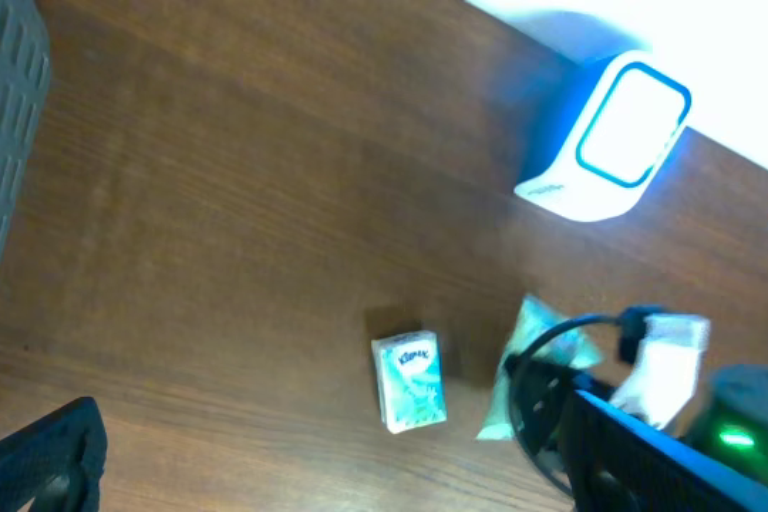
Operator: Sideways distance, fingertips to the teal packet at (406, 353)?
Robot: right by 5.8 cm
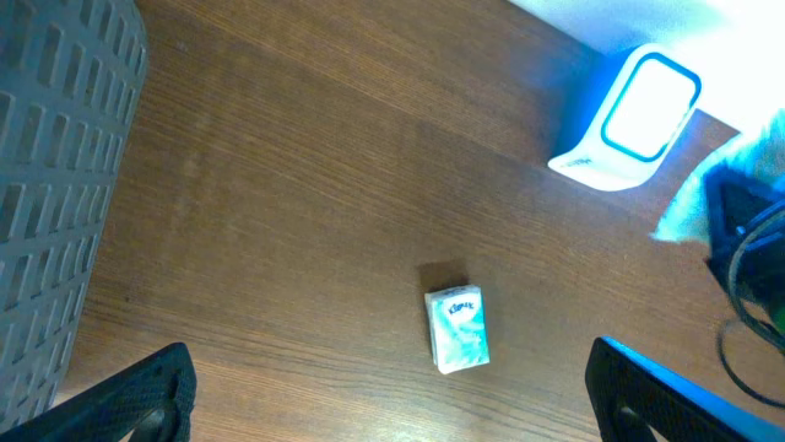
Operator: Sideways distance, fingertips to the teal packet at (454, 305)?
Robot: right by 5.7 cm
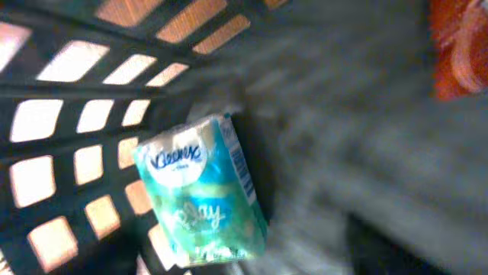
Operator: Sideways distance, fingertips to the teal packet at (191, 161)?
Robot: left by 2.6 cm
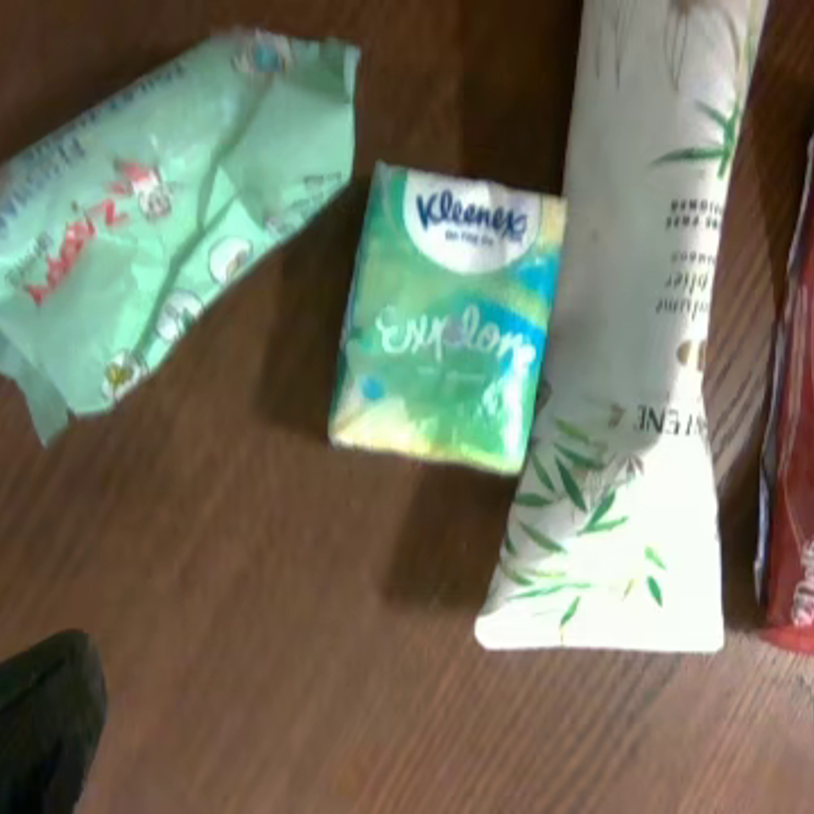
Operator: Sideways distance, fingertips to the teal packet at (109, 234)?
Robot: left by 7.8 cm
